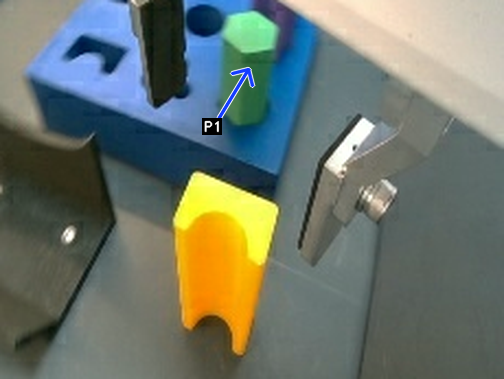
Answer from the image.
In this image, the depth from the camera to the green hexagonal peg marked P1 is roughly 9.5 inches.
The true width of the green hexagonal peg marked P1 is 1.4 inches.
